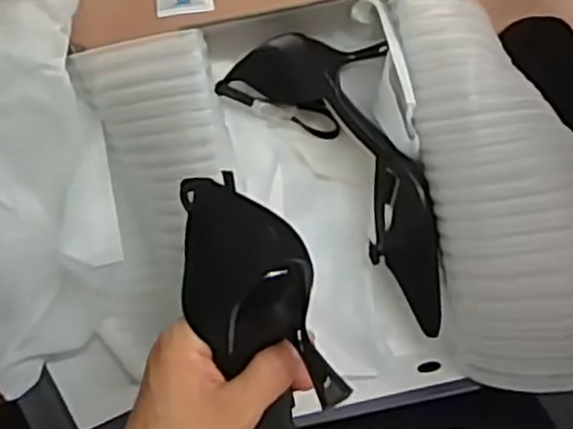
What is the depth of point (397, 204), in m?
0.546
